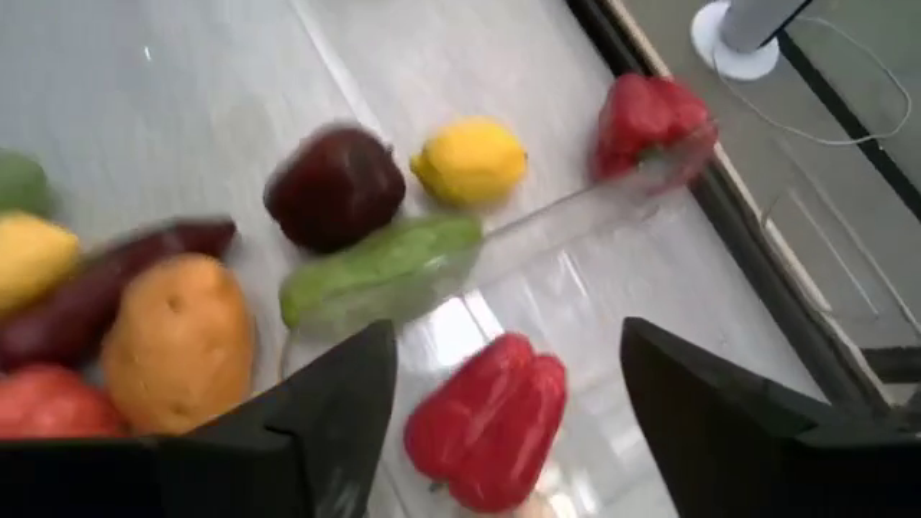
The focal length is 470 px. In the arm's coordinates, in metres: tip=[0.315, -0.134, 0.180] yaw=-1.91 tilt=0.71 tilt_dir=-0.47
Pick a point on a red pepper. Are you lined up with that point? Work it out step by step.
Red pepper: pixel (490, 417)
Spot straight below the gripper: (456, 388)
Error right in the image ~ 0.015 m
Error up in the image ~ -0.014 m
Image right, in the arm's axes = (cos(yaw), sin(yaw)) = (cos(-1.91), sin(-1.91)) = (-0.333, -0.943)
Image up, in the arm's axes = (-sin(yaw), cos(yaw)) = (0.943, -0.333)
Move = error right * image right + error up * image up = 0.015 * (-0.333, -0.943) + (-0.014) * (0.943, -0.333) = (-0.018, -0.009) m
New position = tip + move = (0.315, -0.134) + (-0.018, -0.009) = (0.297, -0.143) m
Distance to move = sqrt((-0.018)**2 + (-0.009)**2) = 0.02012 m
Lined up (within 0.02 m)? 0.02012 >= 0.02, so no
